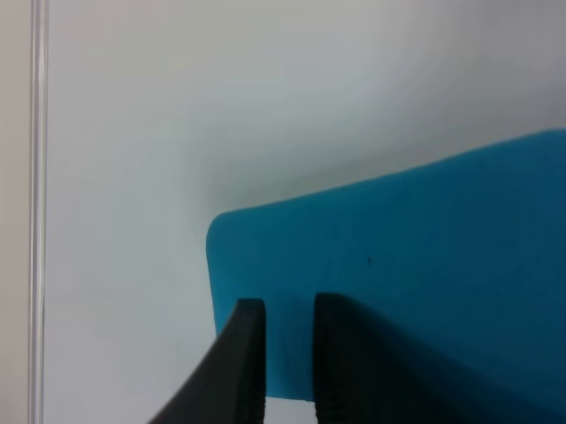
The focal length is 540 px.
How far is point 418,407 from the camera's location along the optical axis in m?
0.076

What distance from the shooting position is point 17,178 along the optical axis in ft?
1.126

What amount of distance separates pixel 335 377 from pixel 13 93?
1.066 ft

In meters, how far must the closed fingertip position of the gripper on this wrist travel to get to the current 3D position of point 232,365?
0.034

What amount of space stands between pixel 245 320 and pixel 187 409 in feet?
0.098

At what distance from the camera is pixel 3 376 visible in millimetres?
363

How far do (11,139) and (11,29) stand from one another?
0.230 ft

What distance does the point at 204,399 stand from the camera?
7.9 cm

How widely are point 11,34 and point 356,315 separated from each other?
0.335 m

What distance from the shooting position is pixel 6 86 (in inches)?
14.01

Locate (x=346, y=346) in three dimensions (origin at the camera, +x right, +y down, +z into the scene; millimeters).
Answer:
(11, 24, 96)

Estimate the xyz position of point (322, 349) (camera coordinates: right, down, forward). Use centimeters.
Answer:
(0.7, 2.7, 10.7)

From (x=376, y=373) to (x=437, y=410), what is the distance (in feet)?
0.041

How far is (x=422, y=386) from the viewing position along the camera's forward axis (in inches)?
3.27

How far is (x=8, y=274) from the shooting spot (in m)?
0.357

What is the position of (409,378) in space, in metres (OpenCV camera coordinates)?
(0.019, 0.026, 0.085)

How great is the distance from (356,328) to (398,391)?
0.021 meters

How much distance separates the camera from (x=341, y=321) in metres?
0.105

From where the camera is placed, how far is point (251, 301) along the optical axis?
0.117 meters
